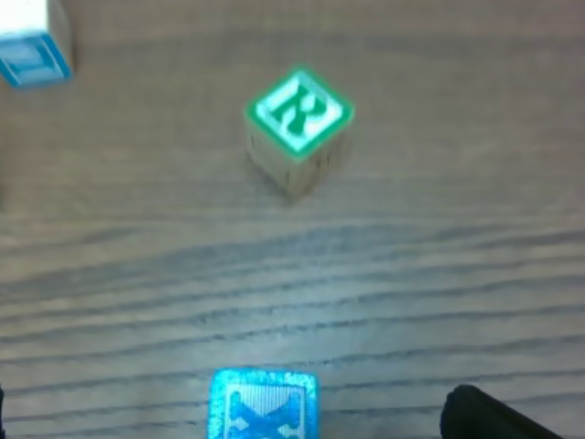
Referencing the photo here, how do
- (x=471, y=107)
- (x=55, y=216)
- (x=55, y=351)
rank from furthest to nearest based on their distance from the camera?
(x=471, y=107), (x=55, y=216), (x=55, y=351)

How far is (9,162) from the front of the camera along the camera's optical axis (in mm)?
195

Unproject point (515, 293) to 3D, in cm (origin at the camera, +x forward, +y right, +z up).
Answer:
(18.0, 7.8, -2.6)

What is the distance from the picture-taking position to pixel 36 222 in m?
0.185

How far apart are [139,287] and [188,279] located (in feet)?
0.062

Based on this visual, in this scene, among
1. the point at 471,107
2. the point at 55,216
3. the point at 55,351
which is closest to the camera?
the point at 55,351

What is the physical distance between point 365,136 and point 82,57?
13.6cm

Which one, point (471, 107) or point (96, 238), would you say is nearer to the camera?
point (96, 238)

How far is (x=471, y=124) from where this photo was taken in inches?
8.20

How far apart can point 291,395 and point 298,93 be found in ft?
0.338

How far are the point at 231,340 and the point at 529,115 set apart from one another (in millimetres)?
151

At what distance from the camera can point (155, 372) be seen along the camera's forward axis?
0.537ft

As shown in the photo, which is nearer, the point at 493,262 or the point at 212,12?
the point at 493,262

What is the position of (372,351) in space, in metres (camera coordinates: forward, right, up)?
(0.170, 0.027, -0.046)

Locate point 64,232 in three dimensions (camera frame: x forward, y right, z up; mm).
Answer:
(183, -91, -5)

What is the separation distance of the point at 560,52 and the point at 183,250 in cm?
18.3

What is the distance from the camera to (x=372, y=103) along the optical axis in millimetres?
212

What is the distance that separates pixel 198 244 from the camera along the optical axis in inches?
7.22

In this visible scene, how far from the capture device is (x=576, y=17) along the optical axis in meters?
0.233

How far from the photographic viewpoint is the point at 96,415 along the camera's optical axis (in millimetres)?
157

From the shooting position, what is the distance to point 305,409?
0.134 m

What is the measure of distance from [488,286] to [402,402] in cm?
5.2

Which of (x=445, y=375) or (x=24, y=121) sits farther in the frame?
(x=24, y=121)
